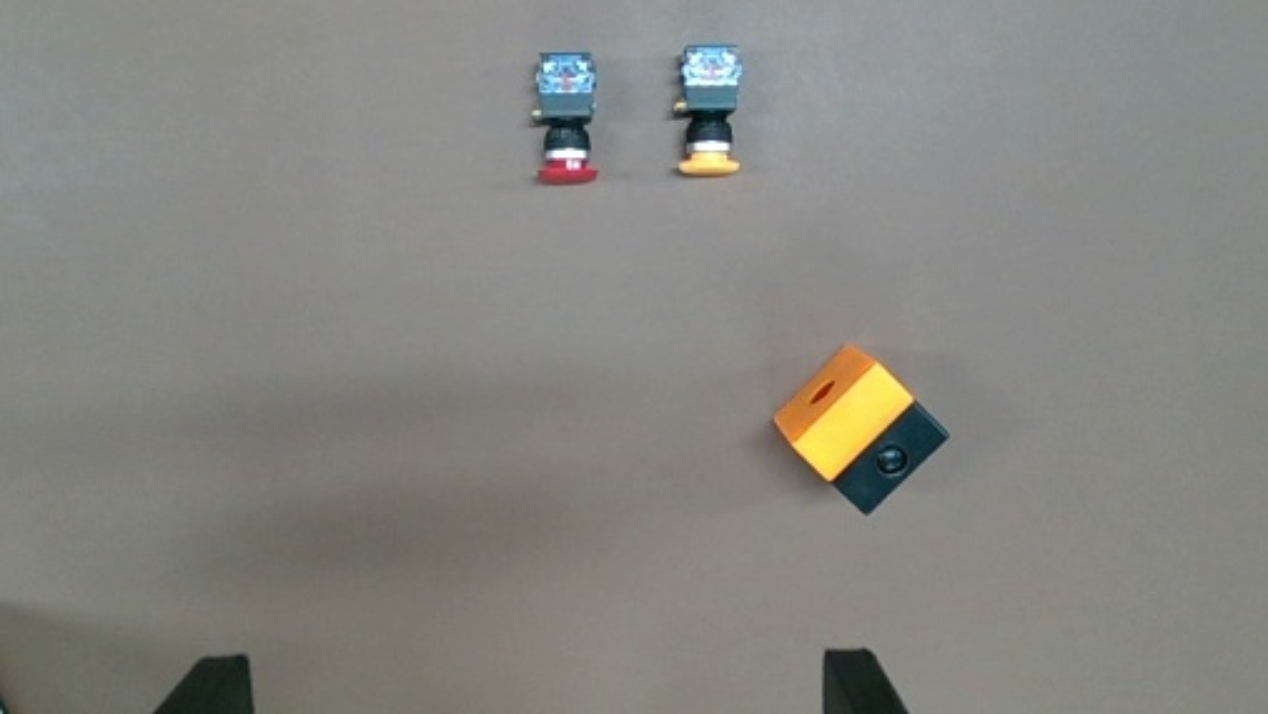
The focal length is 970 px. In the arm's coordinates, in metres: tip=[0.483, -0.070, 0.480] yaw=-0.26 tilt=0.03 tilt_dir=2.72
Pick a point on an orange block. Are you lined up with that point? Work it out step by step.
Orange block: pixel (858, 427)
Spot straight below the gripper: (603, 326)
Error right in the picture ≈ 0.152 m
Error up in the picture ≈ -0.052 m
Picture right, in the arm's axes = (cos(yaw), sin(yaw)) = (cos(-0.26), sin(-0.26)) = (0.966, -0.257)
Picture up, in the arm's axes = (-sin(yaw), cos(yaw)) = (0.257, 0.966)
Move = error right × picture right + error up × picture up = 0.152 × (0.966, -0.257) + (-0.052) × (0.257, 0.966) = (0.133, -0.089) m
Goal = tip + move = (0.483, -0.070) + (0.133, -0.089) = (0.616, -0.159) m
Length of the move = √(0.133² + (-0.089)²) = 0.160 m
Lined up (within 0.02 m)? 0.160 ≥ 0.02, so no
